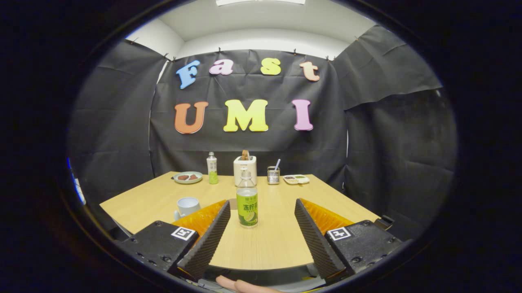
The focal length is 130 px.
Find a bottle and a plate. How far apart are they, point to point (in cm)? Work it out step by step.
Bottle: pixel (247, 190), depth ≈ 33.8 cm
Plate: pixel (189, 173), depth ≈ 83.9 cm
Gap in the image plane ≈ 51.3 cm
Depth gap = 83.9 - 33.8 = 50.1 cm
Distance = √(gap in the image plane² + depth gap²) = √(51.3² + 50.1²) = 71.7 cm
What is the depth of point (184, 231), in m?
0.062
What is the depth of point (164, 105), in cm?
88.9
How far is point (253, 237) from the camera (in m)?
0.284
